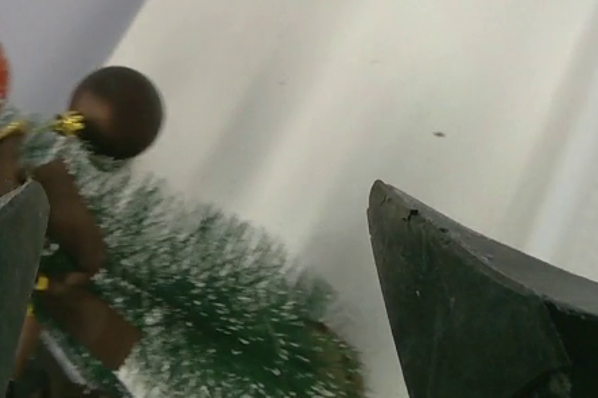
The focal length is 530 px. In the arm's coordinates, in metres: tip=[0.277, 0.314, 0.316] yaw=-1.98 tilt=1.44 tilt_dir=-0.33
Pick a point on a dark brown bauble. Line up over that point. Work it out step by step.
Dark brown bauble: pixel (118, 102)
Spot straight below the gripper: (444, 343)
Gap right in the image ≈ -0.081 m
Gap up in the image ≈ 0.084 m
Image right, in the arm's axes = (cos(yaw), sin(yaw)) = (cos(-1.98), sin(-1.98)) = (-0.398, -0.917)
Image up, in the arm's axes = (-sin(yaw), cos(yaw)) = (0.917, -0.398)
Move = gap right × image right + gap up × image up = -0.081 × (-0.398, -0.917) + 0.084 × (0.917, -0.398) = (0.109, 0.041) m
Target = tip + move = (0.277, 0.314) + (0.109, 0.041) = (0.386, 0.355) m
Distance to move = √(0.109² + 0.041²) = 0.116 m
Lined up to begin with (within 0.02 m)? 0.116 ≥ 0.02, so no
